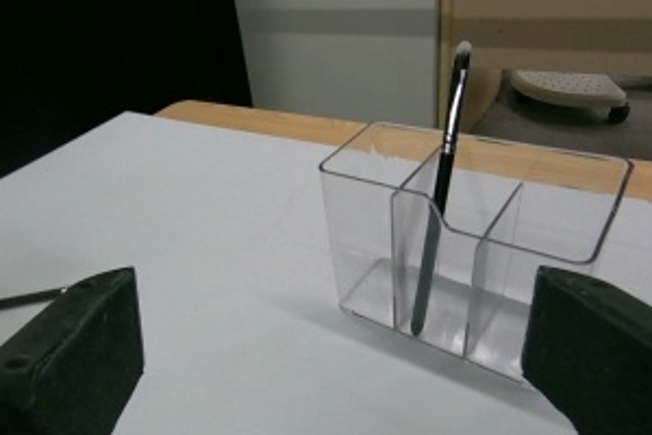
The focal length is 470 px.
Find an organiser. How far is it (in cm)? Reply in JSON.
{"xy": [527, 220], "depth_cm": 24.6}
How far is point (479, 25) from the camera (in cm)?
128.9
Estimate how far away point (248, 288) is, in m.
0.330
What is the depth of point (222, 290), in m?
0.332
